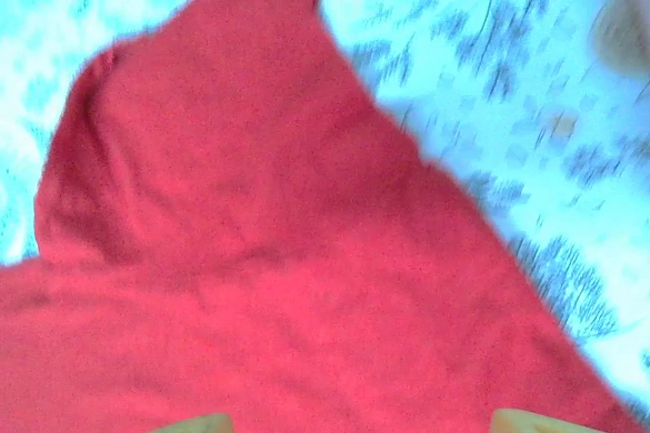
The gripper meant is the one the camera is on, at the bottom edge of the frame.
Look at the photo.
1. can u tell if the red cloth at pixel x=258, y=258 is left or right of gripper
left
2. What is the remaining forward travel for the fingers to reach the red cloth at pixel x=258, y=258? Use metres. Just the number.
0.127
